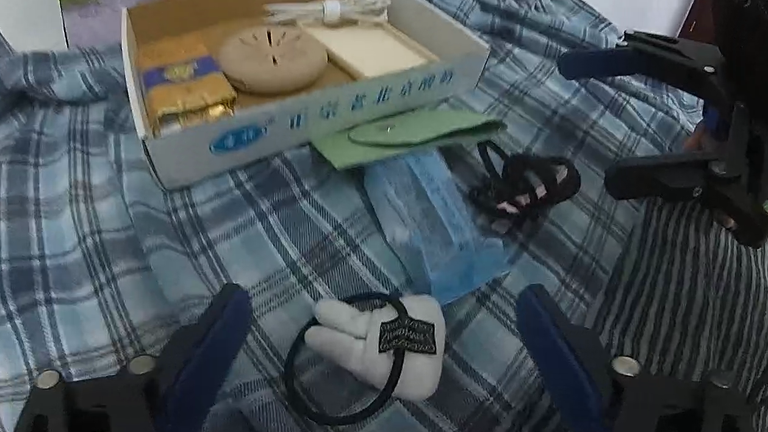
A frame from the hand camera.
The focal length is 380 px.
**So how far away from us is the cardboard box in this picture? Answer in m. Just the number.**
0.185

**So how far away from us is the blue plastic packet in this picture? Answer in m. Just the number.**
0.165

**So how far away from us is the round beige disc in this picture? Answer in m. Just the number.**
0.244

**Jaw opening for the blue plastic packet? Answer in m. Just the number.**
0.040

